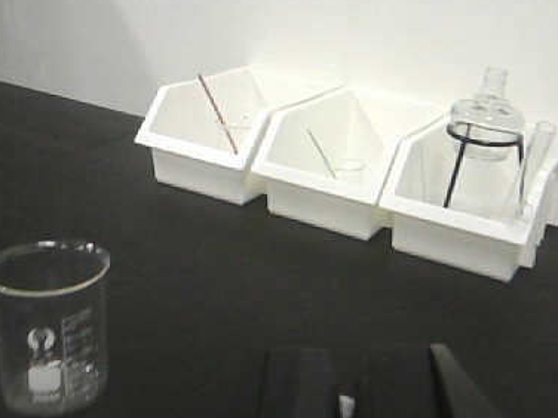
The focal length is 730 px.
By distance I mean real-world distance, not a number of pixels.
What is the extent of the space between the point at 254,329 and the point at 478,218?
0.249 metres

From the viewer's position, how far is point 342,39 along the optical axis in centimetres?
97.3

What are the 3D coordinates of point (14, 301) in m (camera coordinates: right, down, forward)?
(-0.160, 0.057, 0.468)

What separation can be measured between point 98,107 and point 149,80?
0.115 metres

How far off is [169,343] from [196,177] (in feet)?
1.093

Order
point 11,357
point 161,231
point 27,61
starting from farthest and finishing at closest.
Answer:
point 27,61
point 161,231
point 11,357

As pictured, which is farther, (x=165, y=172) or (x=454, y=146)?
(x=165, y=172)

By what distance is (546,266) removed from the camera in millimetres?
765

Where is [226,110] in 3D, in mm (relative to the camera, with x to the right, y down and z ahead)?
(-70, -134, 1004)

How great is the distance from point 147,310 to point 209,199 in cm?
26.7

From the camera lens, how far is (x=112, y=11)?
1.157 metres

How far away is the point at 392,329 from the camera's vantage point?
634 millimetres

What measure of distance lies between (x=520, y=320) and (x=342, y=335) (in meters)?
0.171

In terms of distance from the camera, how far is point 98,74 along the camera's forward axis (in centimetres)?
121.6

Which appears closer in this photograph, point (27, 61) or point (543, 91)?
point (543, 91)

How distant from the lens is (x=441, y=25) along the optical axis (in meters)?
0.894

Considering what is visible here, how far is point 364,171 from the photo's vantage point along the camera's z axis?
2.961 ft

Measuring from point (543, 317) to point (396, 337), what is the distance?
0.150 meters

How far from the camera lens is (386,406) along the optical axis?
96 mm

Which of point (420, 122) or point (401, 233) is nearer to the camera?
point (401, 233)

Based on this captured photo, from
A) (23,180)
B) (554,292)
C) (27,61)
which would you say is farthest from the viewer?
(27,61)

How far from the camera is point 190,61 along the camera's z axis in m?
1.115

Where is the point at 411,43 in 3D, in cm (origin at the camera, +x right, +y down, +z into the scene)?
(16.9, -21.1, 92.3)
